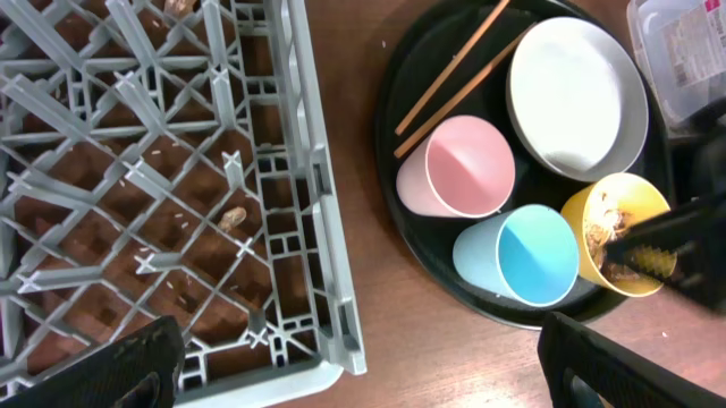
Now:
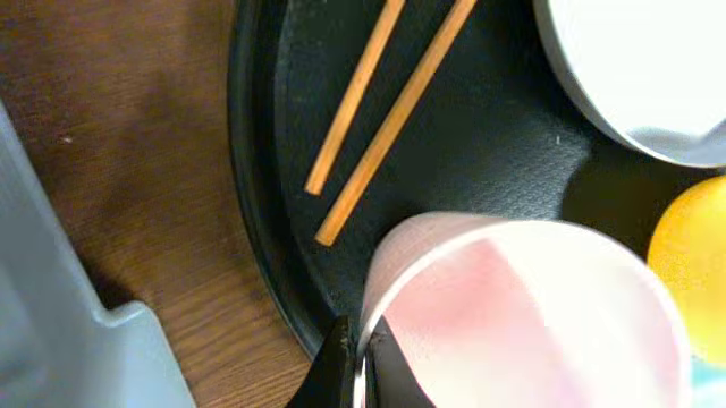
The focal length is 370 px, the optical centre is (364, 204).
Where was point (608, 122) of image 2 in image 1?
[533, 147]
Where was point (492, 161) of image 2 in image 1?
hidden
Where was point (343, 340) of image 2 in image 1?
on the gripper
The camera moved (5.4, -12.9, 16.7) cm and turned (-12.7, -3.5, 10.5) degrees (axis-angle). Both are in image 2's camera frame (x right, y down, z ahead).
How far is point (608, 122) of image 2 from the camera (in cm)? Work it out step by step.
Same point in image 1: (533, 147)
Lens distortion: small
Without the rotation = (533, 147) rotated by (12.7, 3.5, -10.5) degrees = (552, 19)
Disparity in y = 19 - 122 = -103 px
Pixels from centre = 19 - 204 = -185 px
Depth = (focal length * move down - pixels from centre * move ahead) / disparity = (370 * (-12.9) - (-185) * 16.7) / (-103) = (-4773 - (-3089.5)) / (-103) = -1683.5 / (-103) = 16.3 cm
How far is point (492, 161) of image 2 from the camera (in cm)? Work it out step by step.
Same point in image 1: hidden, so can't triangulate
Depth by eye ≈ 18.0 cm
